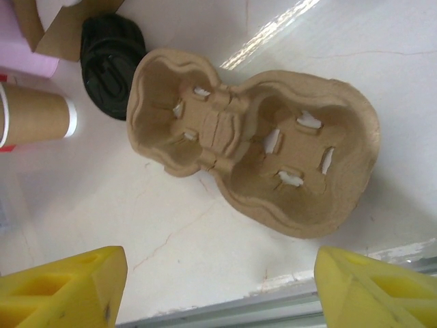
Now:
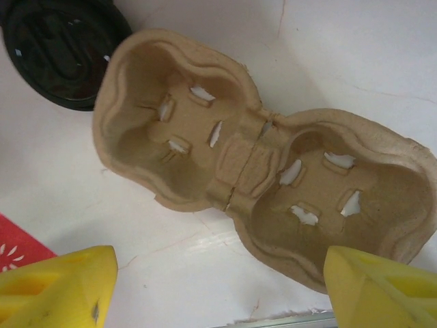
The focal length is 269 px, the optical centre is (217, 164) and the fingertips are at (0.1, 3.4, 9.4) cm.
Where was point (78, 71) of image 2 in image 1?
[120, 91]
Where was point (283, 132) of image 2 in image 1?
[243, 100]
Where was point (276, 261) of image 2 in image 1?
[250, 209]
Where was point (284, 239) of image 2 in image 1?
[259, 192]
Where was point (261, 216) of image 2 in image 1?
[246, 179]
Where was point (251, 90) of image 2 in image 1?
[211, 72]
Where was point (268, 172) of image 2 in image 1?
[234, 133]
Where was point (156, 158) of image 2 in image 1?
[169, 143]
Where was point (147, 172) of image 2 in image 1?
[158, 150]
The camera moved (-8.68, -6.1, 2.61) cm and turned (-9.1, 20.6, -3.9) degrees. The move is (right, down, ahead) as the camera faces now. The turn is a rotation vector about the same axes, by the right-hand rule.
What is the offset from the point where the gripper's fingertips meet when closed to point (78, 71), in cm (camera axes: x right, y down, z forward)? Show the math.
In image 1: (120, 91)
Lens distortion: small
Corrected for the turn = (120, 91) rotated by (9.1, -20.6, 3.9) degrees = (-16, 5)
Parallax in x = -16 − 78 = -94 px
Pixels from centre = -16 − 217 = -233 px
Depth = (focal length × move right − pixels from centre × move ahead) ÷ parallax = (269 × (-8.68) − (-233) × 2.61) ÷ (-94) = (-2334.92 − (-608.13)) ÷ (-94) = -1726.79 ÷ (-94) = 18.4 cm
Right of the camera = (x − centre x) × depth ÷ focal length = (78 − 217) × 18.4 ÷ 269 = -9.5 cm
Down from the camera = (y − centre y) × depth ÷ focal length = (71 − 164) × 18.4 ÷ 269 = -6.4 cm
Offset = (right, down, depth) − fingertips = (-9.5, -6.4, 18.4) − (0.1, 3.4, 9.4) = (-9.6, -9.8, 9.0) cm
If I closed now, would that point be between the fingertips? no
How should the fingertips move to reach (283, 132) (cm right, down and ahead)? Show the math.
In image 1: (243, 100)
Lens distortion: small
Corrected for the turn = (243, 100) rotated by (9.1, -20.6, 3.9) degrees = (149, 48)
Parallax in x = 149 − 283 = -134 px
Pixels from centre = 149 − 217 = -68 px
Depth = (focal length × move right − pixels from centre × move ahead) ÷ parallax = (269 × (-8.68) − (-68) × 2.61) ÷ (-134) = (-2334.92 − (-177.48)) ÷ (-134) = -2157.44 ÷ (-134) = 16.1 cm
Right of the camera = (x − centre x) × depth ÷ focal length = (283 − 217) × 16.1 ÷ 269 = 4.0 cm
Down from the camera = (y − centre y) × depth ÷ focal length = (132 − 164) × 16.1 ÷ 269 = -1.9 cm
Offset = (right, down, depth) − fingertips = (4.0, -1.9, 16.1) − (0.1, 3.4, 9.4) = (3.9, -5.3, 6.7) cm
If I closed now, would that point be between the fingertips? no
